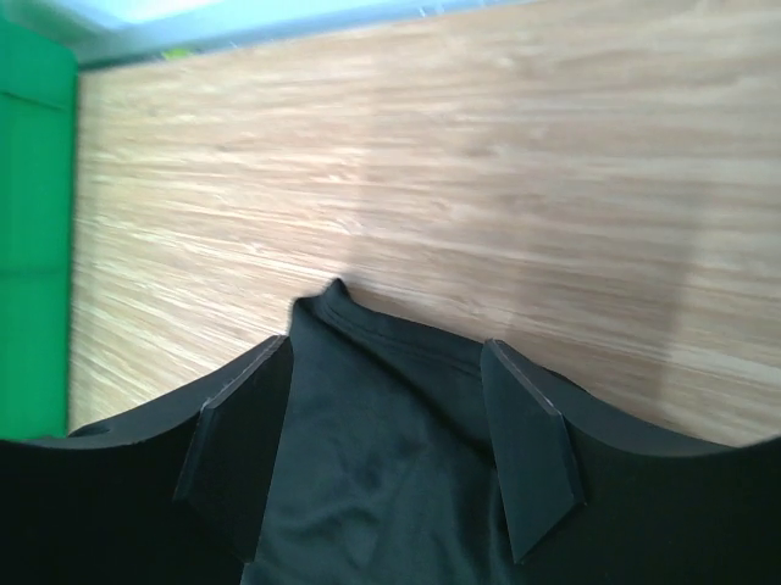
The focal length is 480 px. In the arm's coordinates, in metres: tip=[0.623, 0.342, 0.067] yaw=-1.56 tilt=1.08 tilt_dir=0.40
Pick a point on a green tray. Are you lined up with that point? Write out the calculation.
Green tray: pixel (39, 76)
Where the gripper would land if lowered vertically: (438, 346)
Offset right in the picture: about -0.296 m
Offset up in the picture: about 0.181 m
Picture right, in the arm's axes = (cos(yaw), sin(yaw)) = (cos(-1.56), sin(-1.56)) = (0.011, -1.000)
Picture up, in the arm's axes = (-sin(yaw), cos(yaw)) = (1.000, 0.011)
Move = offset right * picture right + offset up * picture up = -0.296 * (0.011, -1.000) + 0.181 * (1.000, 0.011) = (0.178, 0.298) m
Goal = tip + move = (0.623, 0.342) + (0.178, 0.298) = (0.801, 0.640) m
Length of the move = sqrt(0.178^2 + 0.298^2) = 0.347 m
Lined up (within 0.02 m)? 0.347 >= 0.02, so no
